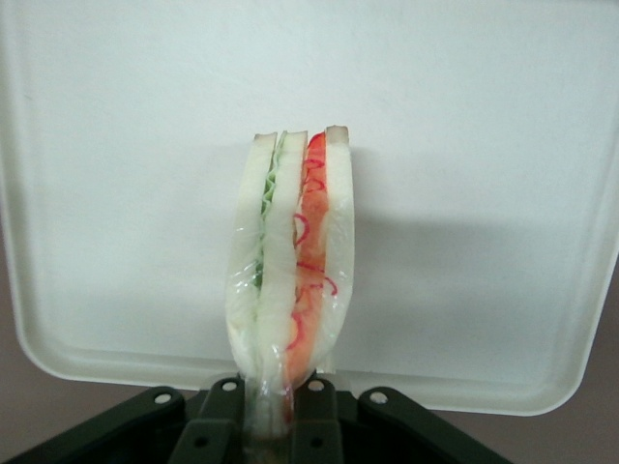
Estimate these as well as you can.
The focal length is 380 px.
Estimate, in the real 3D scene, the distance from the sandwich at x=291, y=262 to the tray at x=463, y=144. Measure in cm. A rough figure will do. Don't use digits.
Fifteen centimetres.
Q: distance between the spot at pixel x=445, y=374 and the spot at pixel x=285, y=300 in cm? A rough figure will do. Don't use digits.
Eighteen centimetres.
Tell me the distance from the viewpoint to the sandwich at x=291, y=262. Measure in cm. A rough figure will do. Don't use digits.
Fourteen centimetres.
Give me the depth of the spot at pixel x=419, y=159. Measure in cm. A rough figure will do. Don't use digits.
Twenty-three centimetres.
how far between the spot at pixel x=20, y=365 and the spot at pixel x=419, y=159
Measure in cm. A rough figure will do. Don't use digits.
Thirty-one centimetres.
Check whether the distance from the camera to the tray at x=463, y=144 exceeds 51 centimetres.
No.
